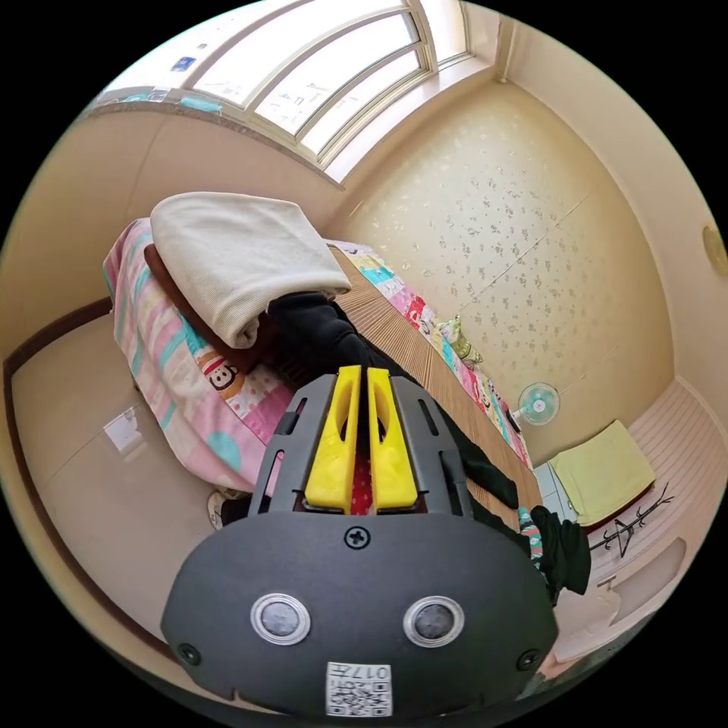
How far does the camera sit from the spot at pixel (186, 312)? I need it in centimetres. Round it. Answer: The spot at pixel (186, 312) sits about 27 cm away.
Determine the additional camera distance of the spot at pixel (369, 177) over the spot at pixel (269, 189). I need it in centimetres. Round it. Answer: Close to 55 cm.
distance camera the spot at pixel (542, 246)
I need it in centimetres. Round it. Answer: That's 138 cm.
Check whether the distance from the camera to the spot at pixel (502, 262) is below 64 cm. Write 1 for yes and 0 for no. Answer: 0
